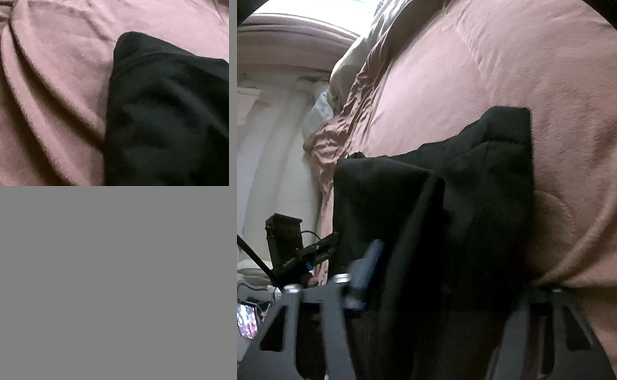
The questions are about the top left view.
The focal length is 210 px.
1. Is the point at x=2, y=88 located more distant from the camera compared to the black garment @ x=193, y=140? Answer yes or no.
Yes.
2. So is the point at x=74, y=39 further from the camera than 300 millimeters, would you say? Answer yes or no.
No.
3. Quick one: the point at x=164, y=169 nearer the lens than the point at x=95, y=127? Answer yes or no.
Yes.
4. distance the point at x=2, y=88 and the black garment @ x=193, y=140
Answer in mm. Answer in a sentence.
The distance separating the point at x=2, y=88 and the black garment @ x=193, y=140 is roughly 142 millimeters.
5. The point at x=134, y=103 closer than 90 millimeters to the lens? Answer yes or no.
No.
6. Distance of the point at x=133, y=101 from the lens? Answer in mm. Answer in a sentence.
The camera depth at the point at x=133, y=101 is 138 millimeters.
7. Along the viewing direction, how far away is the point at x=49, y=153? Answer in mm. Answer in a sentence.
The distance from the camera to the point at x=49, y=153 comes out to 124 millimeters.
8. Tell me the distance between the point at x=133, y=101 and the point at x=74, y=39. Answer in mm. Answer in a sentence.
The distance from the point at x=133, y=101 to the point at x=74, y=39 is 103 millimeters.
